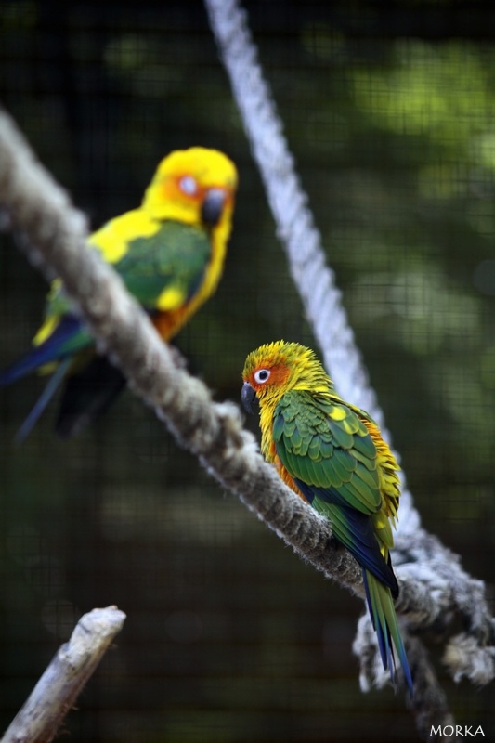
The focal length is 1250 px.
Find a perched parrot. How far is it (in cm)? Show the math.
Position in the image: (333, 469)
Opposite edges: (272, 344), (411, 692)
Size in the image = √((411 - 272)² + (692 - 344)²) = 375 px
Actual size ≈ 26.0 cm
Distance from the camera = focal length × actual size / size in the image = 1250 × 26.0 / 375 = 86.7 cm
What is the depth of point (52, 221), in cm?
61.6
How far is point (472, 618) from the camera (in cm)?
104.8
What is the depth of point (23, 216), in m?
0.61
